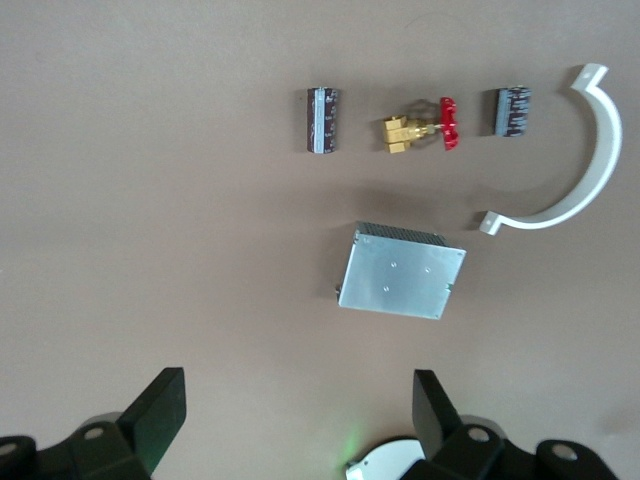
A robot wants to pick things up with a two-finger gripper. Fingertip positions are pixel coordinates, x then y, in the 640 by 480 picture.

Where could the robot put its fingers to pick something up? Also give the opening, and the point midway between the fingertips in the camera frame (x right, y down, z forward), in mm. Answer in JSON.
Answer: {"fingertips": [[413, 154], [419, 110]], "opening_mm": 45, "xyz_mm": [98, -116, 404]}

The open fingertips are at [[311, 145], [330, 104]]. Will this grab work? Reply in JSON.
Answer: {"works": false, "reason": "too_narrow"}

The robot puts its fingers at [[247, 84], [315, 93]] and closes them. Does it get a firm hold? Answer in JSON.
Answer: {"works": false, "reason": "finger_hits_object"}

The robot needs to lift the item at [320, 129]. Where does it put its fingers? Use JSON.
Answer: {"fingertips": [[298, 119], [344, 119]]}

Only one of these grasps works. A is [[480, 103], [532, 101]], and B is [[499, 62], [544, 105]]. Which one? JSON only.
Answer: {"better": "A", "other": "slips"}

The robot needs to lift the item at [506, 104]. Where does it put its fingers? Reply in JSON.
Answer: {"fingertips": [[499, 151], [516, 67]]}

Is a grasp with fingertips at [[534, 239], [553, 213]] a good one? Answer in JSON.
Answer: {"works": false, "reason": "finger_hits_object"}

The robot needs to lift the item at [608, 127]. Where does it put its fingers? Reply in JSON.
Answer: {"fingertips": [[522, 231], [539, 204]]}

